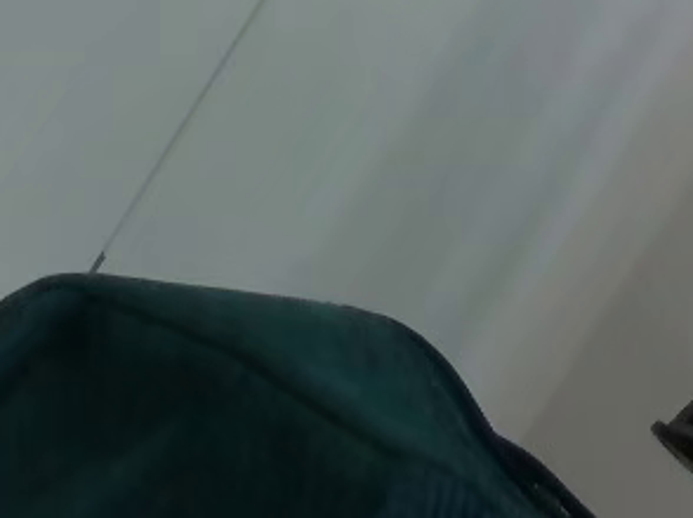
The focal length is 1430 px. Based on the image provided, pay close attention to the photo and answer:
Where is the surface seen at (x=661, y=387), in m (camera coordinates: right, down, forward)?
(0.355, 0.145, 1.689)

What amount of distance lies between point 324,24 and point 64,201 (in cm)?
19.4

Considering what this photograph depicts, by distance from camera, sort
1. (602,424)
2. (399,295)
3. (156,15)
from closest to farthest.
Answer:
(156,15), (399,295), (602,424)

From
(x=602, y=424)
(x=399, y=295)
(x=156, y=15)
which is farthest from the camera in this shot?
(x=602, y=424)

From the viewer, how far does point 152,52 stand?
26.18 inches

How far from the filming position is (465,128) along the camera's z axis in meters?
1.03

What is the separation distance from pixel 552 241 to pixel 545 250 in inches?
0.45

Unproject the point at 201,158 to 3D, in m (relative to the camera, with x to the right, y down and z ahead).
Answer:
(-0.076, -0.053, 0.753)

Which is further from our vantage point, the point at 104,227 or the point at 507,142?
the point at 507,142

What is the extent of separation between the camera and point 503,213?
47.29 inches

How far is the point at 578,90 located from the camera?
3.935 ft

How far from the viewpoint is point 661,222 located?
1695 millimetres

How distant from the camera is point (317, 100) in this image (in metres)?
0.82

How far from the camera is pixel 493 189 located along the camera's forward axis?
1.15m

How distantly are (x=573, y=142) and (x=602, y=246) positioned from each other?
287 millimetres

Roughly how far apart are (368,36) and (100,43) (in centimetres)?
24.1

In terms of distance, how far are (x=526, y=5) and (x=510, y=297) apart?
1.334 feet

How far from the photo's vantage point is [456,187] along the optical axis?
1077mm

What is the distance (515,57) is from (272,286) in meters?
0.27

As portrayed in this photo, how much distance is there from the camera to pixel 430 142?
0.99 m

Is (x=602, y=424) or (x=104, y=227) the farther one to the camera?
(x=602, y=424)

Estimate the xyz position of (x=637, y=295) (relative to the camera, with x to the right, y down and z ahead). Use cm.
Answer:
(33.5, 4.1, 171.1)
